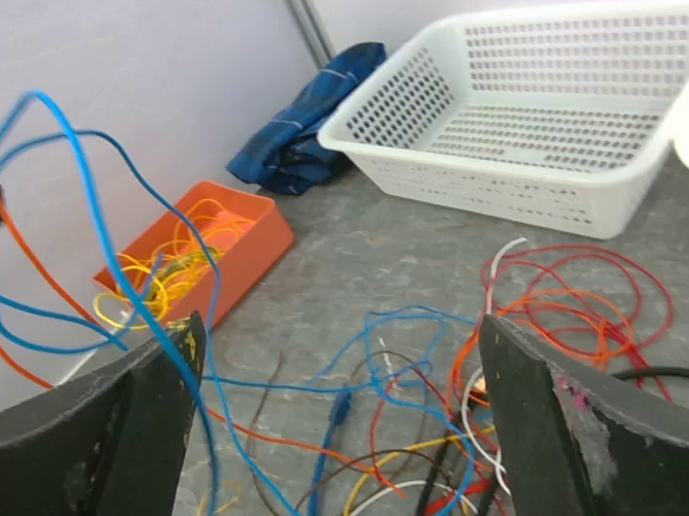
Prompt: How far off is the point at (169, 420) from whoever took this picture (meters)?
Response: 0.087 m

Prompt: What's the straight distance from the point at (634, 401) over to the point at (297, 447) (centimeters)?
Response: 41.3 cm

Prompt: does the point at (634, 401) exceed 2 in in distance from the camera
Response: yes

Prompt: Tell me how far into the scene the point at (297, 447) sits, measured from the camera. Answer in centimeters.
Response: 45.7 cm

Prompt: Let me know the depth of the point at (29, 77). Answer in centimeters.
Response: 63.3 cm

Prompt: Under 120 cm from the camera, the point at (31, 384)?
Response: yes

